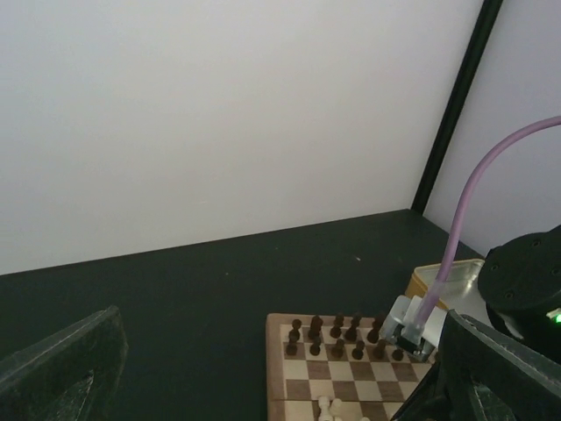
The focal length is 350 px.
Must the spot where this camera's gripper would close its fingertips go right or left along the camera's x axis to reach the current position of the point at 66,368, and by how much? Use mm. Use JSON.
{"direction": "left", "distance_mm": 46}

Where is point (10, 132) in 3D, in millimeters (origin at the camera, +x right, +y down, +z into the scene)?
(-403, -121, 505)

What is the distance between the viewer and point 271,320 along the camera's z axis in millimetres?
527

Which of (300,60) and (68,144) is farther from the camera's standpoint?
(300,60)

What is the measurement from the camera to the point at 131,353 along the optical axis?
476 millimetres

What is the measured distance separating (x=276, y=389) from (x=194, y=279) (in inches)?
10.44

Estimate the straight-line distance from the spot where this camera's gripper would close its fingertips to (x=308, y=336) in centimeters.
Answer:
44.0

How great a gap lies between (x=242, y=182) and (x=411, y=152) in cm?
47.3

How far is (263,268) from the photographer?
0.67m

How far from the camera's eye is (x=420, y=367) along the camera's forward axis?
483 mm

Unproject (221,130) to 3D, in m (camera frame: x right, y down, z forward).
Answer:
(-0.114, -0.157, 0.649)

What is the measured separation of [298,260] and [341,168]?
264 mm

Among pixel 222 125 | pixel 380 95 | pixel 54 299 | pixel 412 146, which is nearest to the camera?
pixel 54 299

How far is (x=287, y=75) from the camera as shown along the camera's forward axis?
25.60 inches

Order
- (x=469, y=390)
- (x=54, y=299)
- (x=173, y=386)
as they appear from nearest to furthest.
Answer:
(x=469, y=390)
(x=173, y=386)
(x=54, y=299)

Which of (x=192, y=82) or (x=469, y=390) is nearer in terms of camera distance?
(x=469, y=390)

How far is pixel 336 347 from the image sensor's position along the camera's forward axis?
1.576ft

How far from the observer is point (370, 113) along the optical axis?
78.2cm

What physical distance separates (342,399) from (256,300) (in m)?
0.22

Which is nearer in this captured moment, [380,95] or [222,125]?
[222,125]

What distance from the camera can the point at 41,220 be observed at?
589 millimetres

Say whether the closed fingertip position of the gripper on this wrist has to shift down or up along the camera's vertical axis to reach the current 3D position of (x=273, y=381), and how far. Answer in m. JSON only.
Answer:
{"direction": "down", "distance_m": 0.182}

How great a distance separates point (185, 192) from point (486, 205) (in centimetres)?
71.2

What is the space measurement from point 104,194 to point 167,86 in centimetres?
22.3

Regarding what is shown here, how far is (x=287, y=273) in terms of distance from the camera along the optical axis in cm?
66.6

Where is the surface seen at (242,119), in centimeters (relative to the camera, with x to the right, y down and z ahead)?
(-7.5, -17.9, 65.6)

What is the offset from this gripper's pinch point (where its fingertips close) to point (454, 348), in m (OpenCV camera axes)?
(0.044, 0.002, -0.008)
